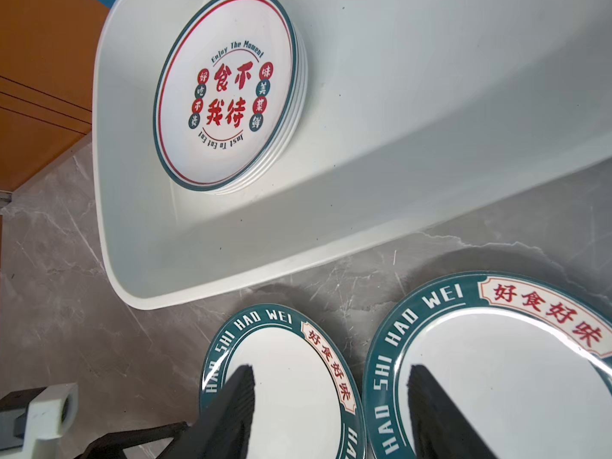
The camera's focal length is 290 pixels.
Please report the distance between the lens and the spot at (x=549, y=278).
roughly 7.2 in
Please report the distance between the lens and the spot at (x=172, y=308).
roughly 14.9 in
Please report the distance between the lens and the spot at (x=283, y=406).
roughly 11.0 in
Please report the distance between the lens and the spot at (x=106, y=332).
roughly 17.6 in
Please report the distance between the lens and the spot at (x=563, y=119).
roughly 7.0 in
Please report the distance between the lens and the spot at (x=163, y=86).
roughly 13.7 in
